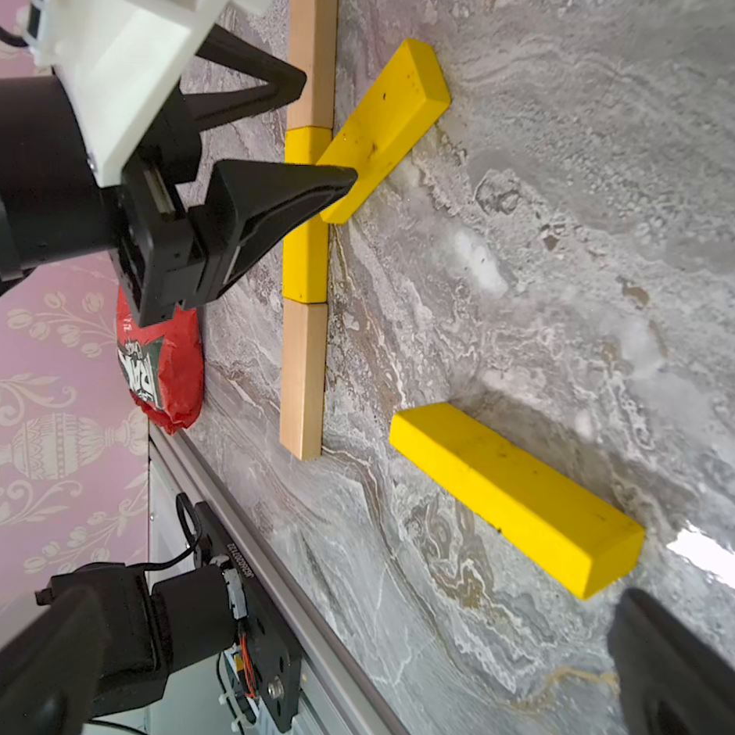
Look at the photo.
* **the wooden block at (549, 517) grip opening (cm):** 2.8
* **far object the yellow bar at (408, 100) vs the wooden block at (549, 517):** yellow bar
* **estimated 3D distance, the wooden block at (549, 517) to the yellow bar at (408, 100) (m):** 0.156
